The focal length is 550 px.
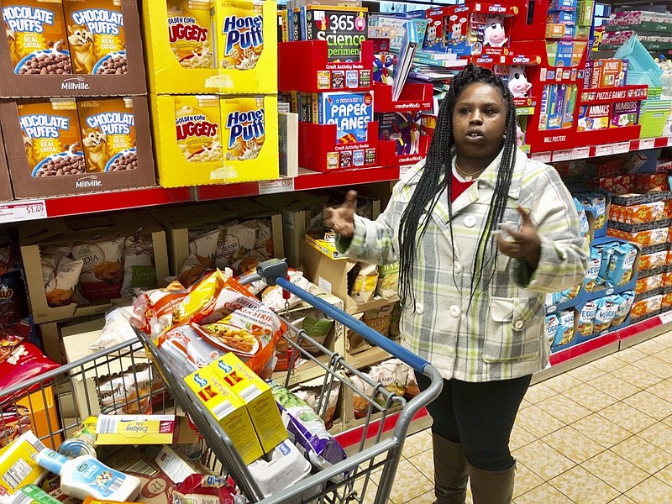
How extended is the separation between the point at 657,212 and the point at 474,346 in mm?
2437

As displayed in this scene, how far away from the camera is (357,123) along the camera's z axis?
2.01m

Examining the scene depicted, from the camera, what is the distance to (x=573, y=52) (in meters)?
2.58

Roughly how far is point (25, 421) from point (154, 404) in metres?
0.39

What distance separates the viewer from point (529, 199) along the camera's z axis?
142cm

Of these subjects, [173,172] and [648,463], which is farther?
[648,463]

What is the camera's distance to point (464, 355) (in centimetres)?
152

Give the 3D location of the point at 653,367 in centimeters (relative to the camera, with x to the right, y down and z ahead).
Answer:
(187, 68, 321)

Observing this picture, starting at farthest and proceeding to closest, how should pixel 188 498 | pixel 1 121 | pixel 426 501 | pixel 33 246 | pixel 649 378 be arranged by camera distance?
pixel 649 378 → pixel 426 501 → pixel 33 246 → pixel 1 121 → pixel 188 498

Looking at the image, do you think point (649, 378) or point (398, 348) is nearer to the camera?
point (398, 348)

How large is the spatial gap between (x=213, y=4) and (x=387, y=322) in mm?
1521

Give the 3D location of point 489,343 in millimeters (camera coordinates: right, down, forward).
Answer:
(421, 252, 1496)

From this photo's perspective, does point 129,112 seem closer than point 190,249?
Yes

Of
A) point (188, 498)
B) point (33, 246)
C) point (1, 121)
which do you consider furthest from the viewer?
point (33, 246)

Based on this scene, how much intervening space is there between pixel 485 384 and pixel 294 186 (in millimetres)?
908

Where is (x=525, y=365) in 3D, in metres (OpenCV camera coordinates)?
(0.53, 0.32, 1.53)

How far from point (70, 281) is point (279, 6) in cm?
136

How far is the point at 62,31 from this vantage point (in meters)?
1.40

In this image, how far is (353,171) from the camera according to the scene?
2.06 metres

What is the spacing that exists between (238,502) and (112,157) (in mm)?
1021

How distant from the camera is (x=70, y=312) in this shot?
194 cm

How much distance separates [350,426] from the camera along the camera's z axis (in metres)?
2.40

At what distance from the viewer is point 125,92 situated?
1.52 metres
